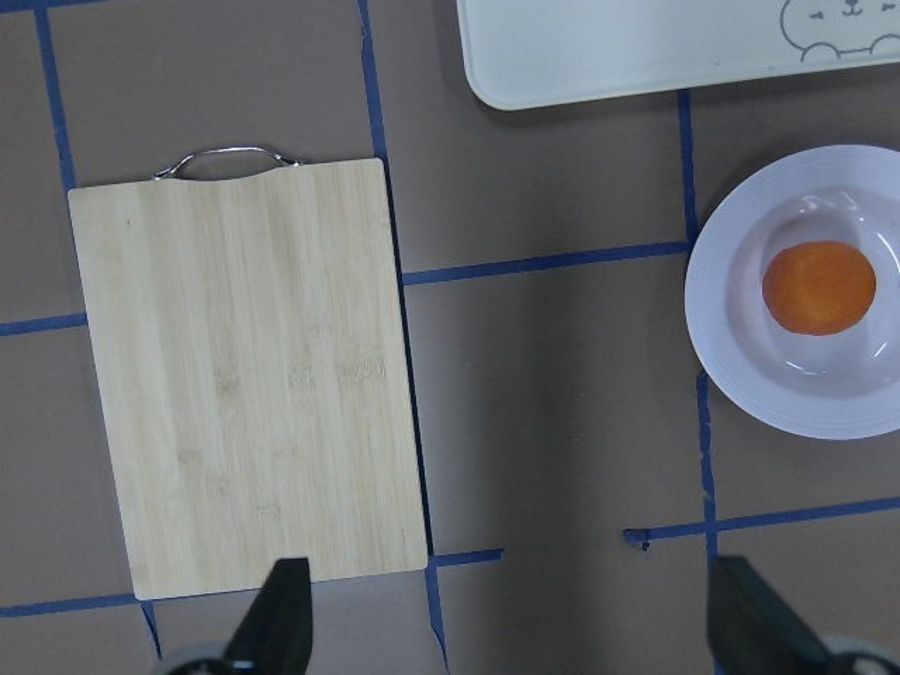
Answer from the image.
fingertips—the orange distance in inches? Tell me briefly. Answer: 16.2 inches, roughly.
